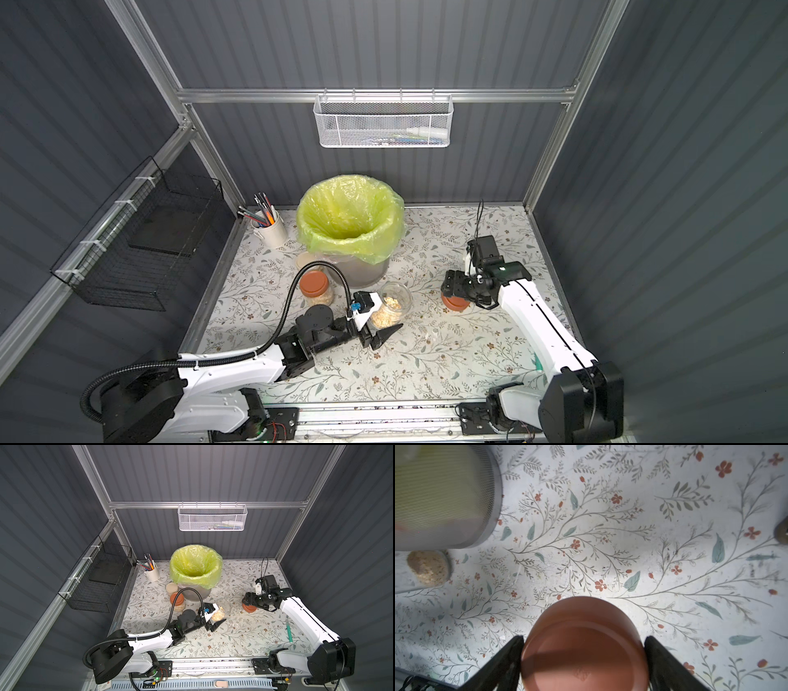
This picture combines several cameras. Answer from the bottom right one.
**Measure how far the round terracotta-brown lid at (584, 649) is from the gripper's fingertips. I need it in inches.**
0.7 inches

